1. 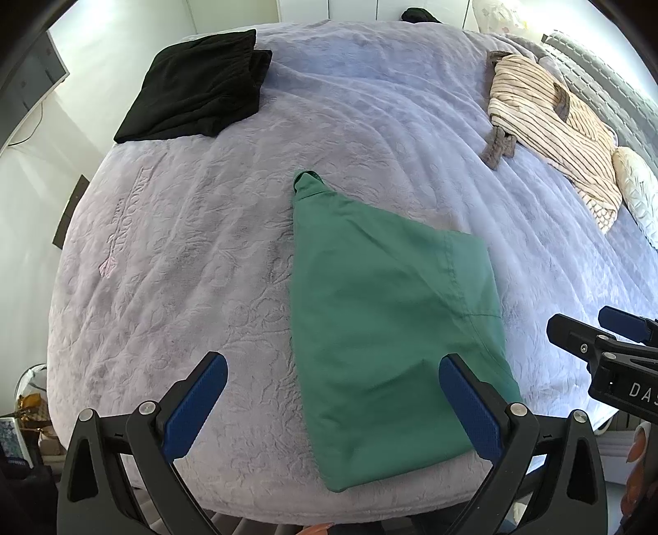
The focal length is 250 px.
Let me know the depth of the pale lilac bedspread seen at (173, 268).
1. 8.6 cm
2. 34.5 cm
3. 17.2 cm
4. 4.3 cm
2

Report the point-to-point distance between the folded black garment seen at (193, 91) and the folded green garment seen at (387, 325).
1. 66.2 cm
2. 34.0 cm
1

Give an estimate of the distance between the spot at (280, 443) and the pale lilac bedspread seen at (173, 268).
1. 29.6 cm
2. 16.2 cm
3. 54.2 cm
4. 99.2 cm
1

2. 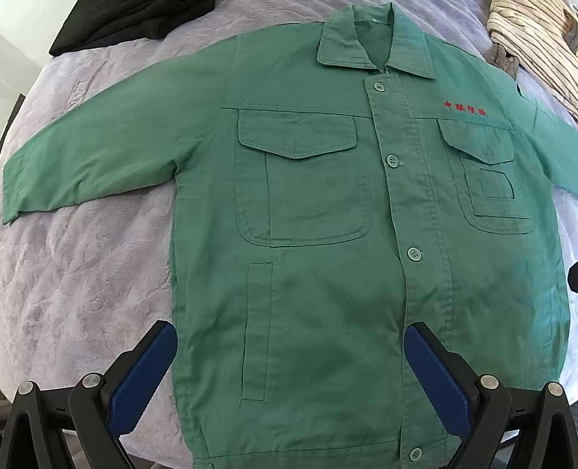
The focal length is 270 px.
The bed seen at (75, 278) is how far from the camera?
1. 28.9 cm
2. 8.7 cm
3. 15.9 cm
1

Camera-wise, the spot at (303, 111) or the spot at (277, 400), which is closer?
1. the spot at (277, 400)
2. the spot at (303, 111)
1

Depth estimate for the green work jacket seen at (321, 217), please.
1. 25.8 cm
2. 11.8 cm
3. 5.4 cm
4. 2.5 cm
1

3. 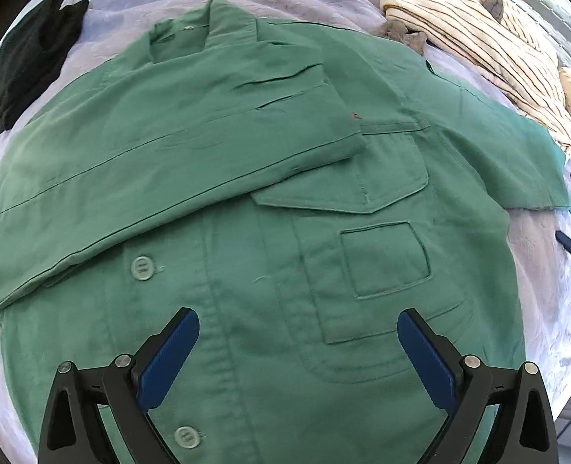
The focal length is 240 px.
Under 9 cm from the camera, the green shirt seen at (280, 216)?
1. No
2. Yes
1

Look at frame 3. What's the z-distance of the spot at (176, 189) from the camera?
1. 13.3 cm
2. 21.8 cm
1

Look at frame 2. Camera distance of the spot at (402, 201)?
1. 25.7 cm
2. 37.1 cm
1

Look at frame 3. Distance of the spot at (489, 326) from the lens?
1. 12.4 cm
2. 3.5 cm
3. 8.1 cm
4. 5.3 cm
1

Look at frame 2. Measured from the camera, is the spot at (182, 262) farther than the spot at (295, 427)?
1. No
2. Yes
2

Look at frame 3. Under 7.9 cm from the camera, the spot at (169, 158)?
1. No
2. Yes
1

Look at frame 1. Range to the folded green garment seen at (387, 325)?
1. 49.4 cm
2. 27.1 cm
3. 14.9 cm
2

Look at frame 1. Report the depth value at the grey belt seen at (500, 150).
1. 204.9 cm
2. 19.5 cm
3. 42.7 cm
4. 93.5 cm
3

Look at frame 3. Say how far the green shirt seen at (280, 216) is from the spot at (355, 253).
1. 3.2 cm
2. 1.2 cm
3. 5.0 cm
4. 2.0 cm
3

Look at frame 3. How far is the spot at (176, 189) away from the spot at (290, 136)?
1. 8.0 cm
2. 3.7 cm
1

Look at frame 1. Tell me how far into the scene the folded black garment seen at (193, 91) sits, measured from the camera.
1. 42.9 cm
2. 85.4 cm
1

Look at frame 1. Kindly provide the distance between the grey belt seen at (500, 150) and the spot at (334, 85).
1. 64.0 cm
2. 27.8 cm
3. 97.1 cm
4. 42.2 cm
4

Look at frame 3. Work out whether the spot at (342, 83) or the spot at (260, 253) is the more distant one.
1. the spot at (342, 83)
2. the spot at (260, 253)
1

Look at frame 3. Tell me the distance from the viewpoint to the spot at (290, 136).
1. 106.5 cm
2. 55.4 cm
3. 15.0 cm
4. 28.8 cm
3

